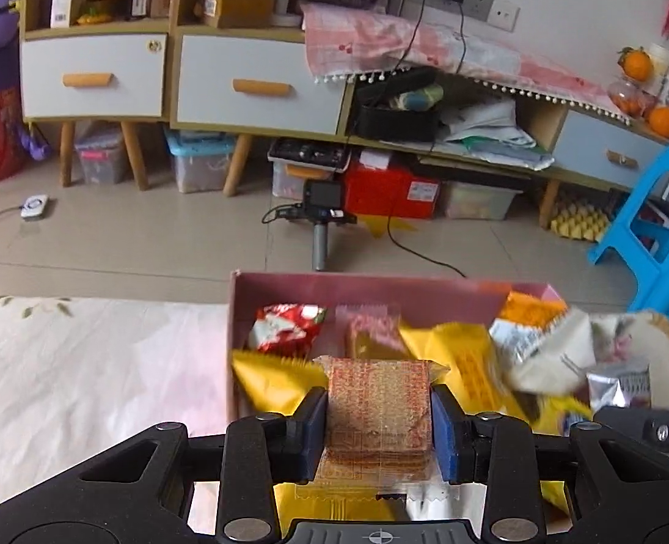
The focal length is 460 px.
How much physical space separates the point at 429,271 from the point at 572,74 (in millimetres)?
674

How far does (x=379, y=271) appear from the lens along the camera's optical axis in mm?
968

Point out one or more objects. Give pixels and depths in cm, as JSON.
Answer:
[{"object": "stand", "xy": [321, 218], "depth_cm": 90.6}, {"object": "pale flowered cloth", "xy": [46, 383], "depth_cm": 25.1}, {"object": "pink snack box", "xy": [321, 285], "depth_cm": 31.3}, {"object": "red packet", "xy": [284, 328], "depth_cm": 27.0}, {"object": "long wooden cabinet", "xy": [259, 90], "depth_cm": 91.2}, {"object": "square wafer pack", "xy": [379, 408], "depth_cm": 13.7}]

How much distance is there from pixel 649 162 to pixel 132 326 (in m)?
1.369

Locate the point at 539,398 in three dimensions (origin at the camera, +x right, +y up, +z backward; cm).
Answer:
(13.1, -8.2, -26.6)

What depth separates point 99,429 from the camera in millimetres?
236

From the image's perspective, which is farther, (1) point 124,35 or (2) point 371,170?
(2) point 371,170

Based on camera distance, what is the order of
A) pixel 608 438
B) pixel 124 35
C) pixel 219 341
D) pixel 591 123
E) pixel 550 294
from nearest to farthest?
pixel 608 438 → pixel 219 341 → pixel 550 294 → pixel 124 35 → pixel 591 123

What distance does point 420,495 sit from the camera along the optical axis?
18.0 cm

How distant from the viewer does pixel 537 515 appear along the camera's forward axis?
0.060 metres

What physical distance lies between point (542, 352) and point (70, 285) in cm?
83.2

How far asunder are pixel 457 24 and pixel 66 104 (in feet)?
3.333

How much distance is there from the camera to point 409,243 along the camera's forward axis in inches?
42.12

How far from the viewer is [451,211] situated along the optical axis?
1.186 metres

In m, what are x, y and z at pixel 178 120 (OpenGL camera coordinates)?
(-0.355, 0.338, -0.941)

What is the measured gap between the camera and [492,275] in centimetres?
102.4

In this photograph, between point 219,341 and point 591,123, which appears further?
point 591,123

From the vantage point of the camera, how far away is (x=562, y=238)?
1.241 metres
